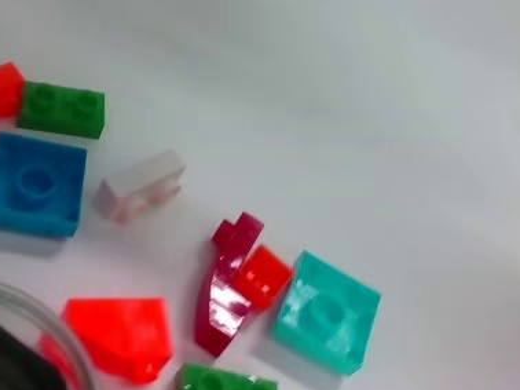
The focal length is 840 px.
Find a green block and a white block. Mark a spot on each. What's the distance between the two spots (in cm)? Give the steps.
Green block: at (65, 110), depth ≈ 31.1 cm
White block: at (138, 189), depth ≈ 29.3 cm
Offset in the image plane ≈ 3.9 cm
Depth offset = 31.1 - 29.3 = 1.8 cm
Total distance = sqrt(offset in the image plane^2 + depth offset^2) = sqrt(3.9^2 + 1.8^2) = 4.3 cm
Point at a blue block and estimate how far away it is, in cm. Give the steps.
Pixel: (37, 175)
Opposite edges: (26, 233), (45, 140)
Apparent size = sqrt((45 - 26)^2 + (233 - 140)^2) = 95 px
Physical size ≈ 3.4 cm
Depth = focal length * physical size / apparent size = 840 * 3.4 / 95 = 30.1 cm
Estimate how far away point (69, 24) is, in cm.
35.2
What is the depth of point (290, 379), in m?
0.282
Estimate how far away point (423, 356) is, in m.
0.305
